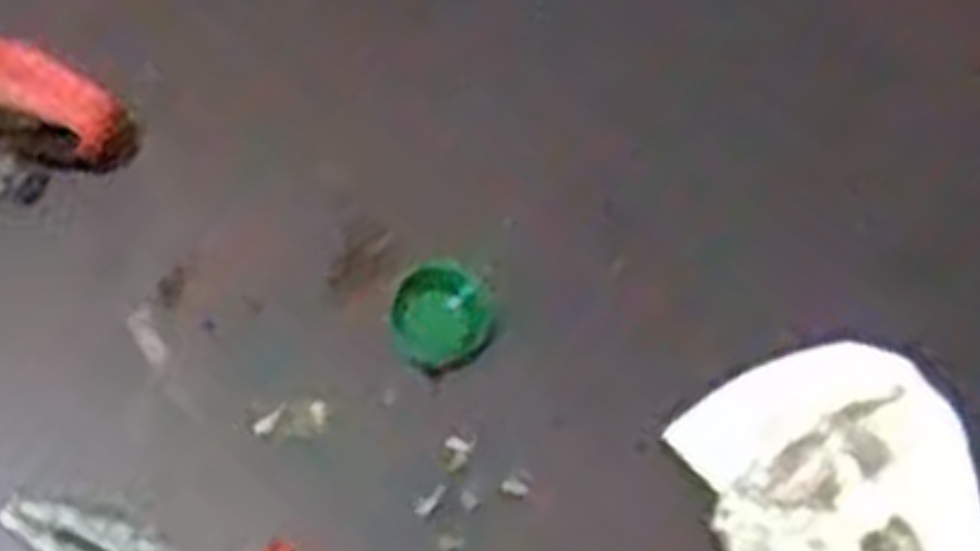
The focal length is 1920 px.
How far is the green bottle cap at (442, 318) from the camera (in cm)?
60.0
